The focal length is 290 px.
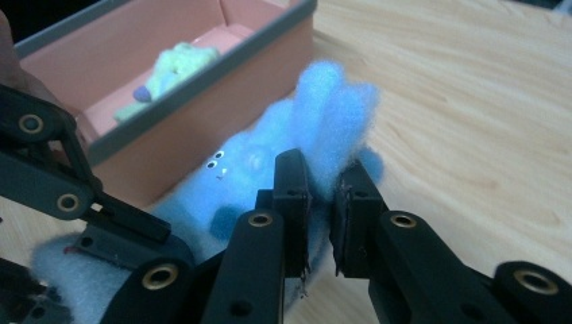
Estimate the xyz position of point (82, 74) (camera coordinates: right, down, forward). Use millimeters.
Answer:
(-223, -96, 321)

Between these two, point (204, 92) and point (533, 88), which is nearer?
point (204, 92)

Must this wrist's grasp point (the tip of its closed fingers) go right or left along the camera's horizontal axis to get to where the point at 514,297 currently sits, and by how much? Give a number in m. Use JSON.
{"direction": "right", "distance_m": 0.031}

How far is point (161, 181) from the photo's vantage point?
0.817ft

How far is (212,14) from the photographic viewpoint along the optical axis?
0.387 m

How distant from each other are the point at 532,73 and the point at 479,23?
9.3 centimetres

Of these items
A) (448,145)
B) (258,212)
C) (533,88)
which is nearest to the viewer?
(258,212)

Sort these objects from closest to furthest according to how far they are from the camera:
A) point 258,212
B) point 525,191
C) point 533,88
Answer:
point 258,212
point 525,191
point 533,88

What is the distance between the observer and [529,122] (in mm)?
251

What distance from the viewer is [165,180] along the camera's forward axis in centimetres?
25.2

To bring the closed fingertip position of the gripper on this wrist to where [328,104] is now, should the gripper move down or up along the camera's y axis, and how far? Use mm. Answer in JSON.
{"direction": "up", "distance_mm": 22}

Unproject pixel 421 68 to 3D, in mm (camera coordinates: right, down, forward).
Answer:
(143, -98, 308)

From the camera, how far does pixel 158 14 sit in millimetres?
343

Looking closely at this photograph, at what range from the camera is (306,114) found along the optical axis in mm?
86

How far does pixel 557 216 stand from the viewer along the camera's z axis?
204mm

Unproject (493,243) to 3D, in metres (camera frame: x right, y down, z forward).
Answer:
(0.143, 0.056, 0.200)

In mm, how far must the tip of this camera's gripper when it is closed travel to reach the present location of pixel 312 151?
30

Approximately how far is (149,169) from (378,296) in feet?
0.683

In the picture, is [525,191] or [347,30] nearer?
[525,191]

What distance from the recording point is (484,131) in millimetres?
252

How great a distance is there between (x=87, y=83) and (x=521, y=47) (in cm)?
47.1

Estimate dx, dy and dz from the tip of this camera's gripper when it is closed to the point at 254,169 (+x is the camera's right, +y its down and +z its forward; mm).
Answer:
(-19, -4, -14)

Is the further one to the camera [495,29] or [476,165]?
[495,29]

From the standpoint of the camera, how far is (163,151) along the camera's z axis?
23.1 cm

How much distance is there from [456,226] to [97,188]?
222 mm

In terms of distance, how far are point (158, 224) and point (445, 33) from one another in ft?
1.228
